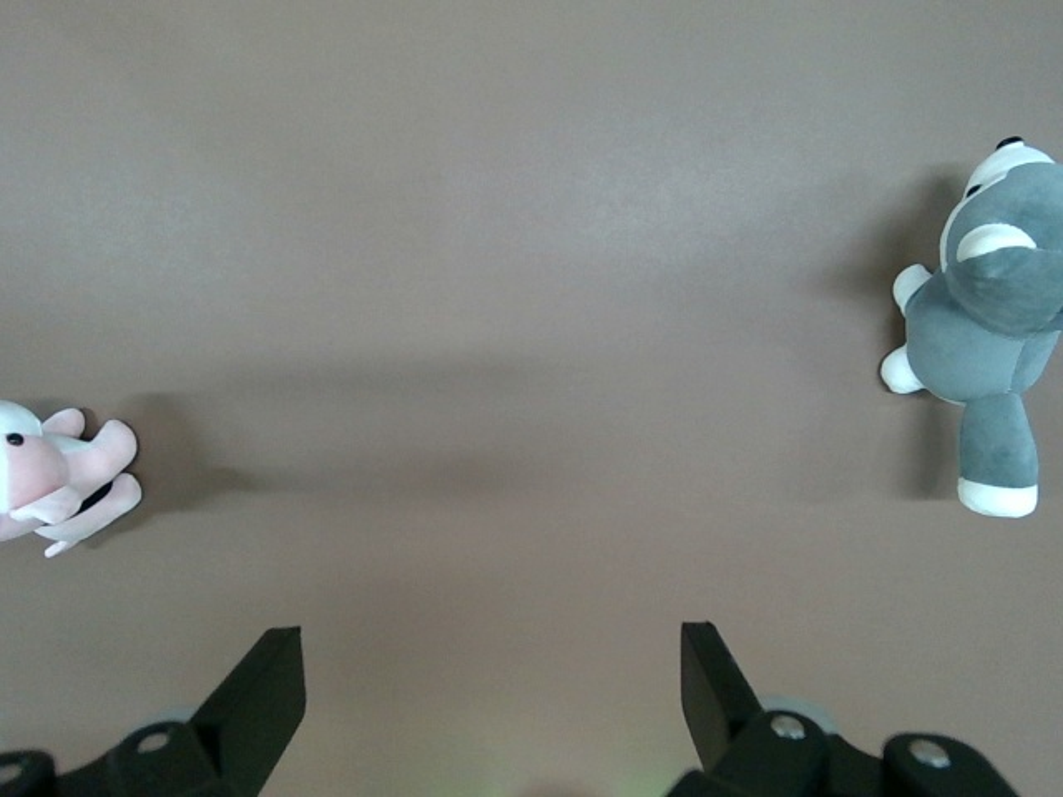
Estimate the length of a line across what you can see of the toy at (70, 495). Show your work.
Real span ~ 13.1 cm
Edge pixels: (70, 409), (70, 547)
Span in the image = 547 - 409 = 138 px
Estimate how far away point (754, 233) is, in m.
0.559
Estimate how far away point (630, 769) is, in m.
0.673
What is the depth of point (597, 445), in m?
0.606
